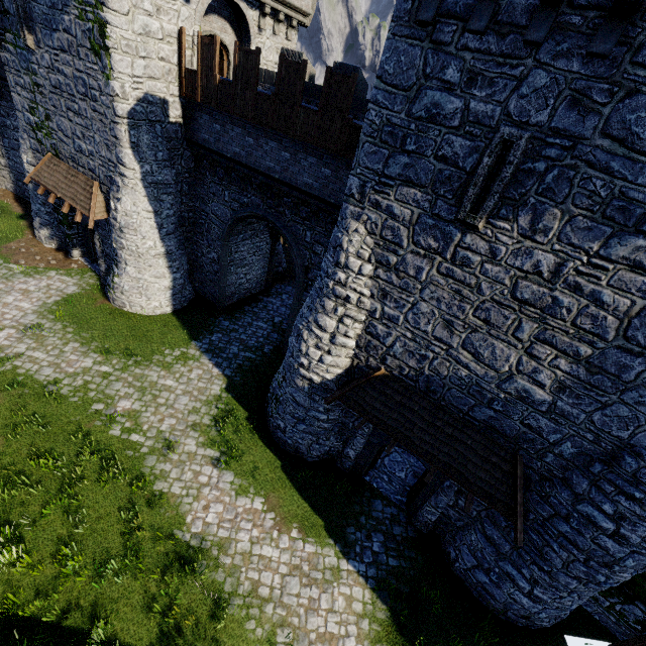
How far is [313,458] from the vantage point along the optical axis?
12711 millimetres

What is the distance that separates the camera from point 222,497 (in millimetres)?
10961

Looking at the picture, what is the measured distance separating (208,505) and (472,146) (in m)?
12.5

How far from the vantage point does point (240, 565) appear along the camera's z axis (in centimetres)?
957

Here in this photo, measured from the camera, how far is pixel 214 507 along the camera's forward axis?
35.0ft

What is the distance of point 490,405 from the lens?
856 centimetres

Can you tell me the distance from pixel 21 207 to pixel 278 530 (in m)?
27.0

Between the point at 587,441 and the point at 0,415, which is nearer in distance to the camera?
the point at 587,441

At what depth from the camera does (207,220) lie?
16.8 m

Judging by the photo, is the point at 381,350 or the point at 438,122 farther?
the point at 381,350

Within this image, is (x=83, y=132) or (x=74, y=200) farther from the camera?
(x=74, y=200)

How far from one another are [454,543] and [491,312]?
27.0 ft

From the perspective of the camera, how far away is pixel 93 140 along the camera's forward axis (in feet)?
45.6

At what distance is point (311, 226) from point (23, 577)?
45.2 ft

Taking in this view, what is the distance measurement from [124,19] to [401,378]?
1510 centimetres

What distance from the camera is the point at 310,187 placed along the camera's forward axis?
12148 millimetres

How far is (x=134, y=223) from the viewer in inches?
575

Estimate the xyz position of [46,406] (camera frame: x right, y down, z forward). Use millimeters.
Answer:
(-10283, 3102, 12031)

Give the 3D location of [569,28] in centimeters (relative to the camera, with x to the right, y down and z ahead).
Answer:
(401, -478, 525)

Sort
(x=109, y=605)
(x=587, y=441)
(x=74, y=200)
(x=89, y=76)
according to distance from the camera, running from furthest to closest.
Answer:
(x=74, y=200)
(x=89, y=76)
(x=109, y=605)
(x=587, y=441)

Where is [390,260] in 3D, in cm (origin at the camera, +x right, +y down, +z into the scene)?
(177, -164, 853)

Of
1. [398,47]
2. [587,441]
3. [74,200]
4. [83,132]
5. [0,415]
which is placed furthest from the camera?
[74,200]

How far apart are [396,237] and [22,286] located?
63.5 feet
